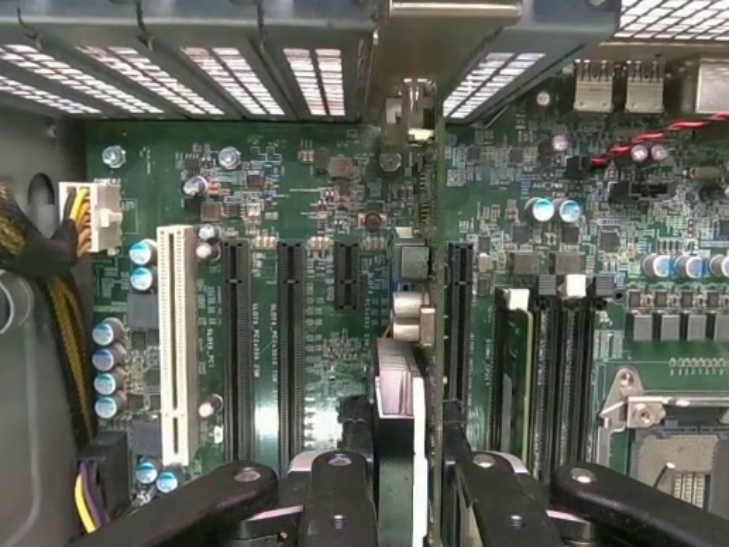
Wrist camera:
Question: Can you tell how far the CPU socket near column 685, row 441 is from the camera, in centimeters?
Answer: 21.5

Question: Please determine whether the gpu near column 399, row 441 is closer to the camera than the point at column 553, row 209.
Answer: Yes.

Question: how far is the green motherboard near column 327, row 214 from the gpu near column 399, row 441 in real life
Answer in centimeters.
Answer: 10.3

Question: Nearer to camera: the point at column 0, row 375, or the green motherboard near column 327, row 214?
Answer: point at column 0, row 375

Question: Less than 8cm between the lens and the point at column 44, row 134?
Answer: No.

